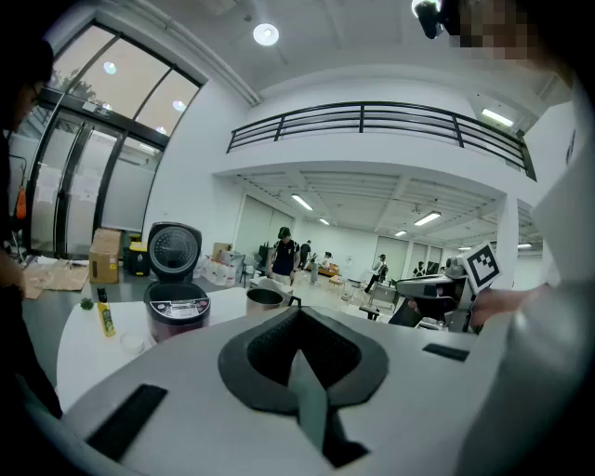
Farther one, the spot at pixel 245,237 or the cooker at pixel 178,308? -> The spot at pixel 245,237
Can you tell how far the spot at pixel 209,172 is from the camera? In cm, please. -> 284.2cm
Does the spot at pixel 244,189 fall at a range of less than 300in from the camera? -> Yes
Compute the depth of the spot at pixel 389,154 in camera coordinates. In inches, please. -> 53.2in
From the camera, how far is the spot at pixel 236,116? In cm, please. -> 293.6cm
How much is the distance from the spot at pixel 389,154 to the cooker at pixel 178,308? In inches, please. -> 84.4in
